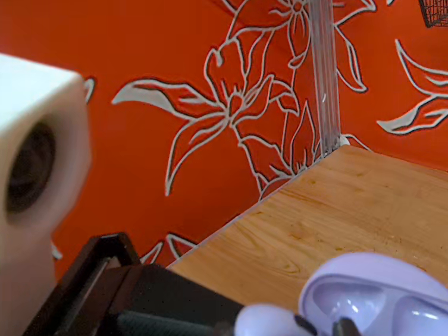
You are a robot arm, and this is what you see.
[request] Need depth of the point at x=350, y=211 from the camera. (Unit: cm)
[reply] It's 64.0 cm away.
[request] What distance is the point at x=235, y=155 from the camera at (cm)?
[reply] I'd estimate 73.7 cm.
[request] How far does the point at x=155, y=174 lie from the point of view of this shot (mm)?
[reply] 641 mm or so.
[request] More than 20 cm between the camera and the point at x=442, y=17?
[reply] yes
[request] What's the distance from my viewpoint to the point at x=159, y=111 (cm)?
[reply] Close to 61.8 cm.
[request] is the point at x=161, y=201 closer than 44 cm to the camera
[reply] no
